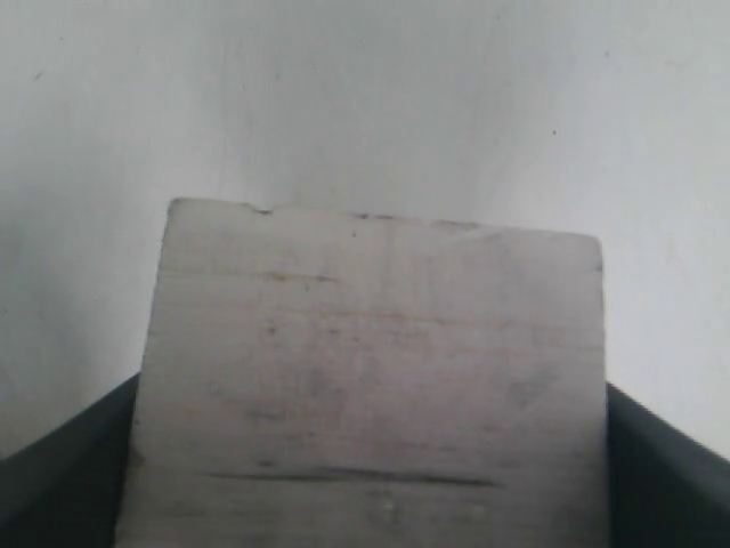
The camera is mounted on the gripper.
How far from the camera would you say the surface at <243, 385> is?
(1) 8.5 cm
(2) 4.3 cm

1

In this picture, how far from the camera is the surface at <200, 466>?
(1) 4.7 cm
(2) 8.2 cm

2

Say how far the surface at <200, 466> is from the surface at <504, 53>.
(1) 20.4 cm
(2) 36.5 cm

1

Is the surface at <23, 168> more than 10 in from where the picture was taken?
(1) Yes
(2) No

2

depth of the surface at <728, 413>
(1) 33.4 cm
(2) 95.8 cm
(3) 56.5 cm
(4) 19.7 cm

4

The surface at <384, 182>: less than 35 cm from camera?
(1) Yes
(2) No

1

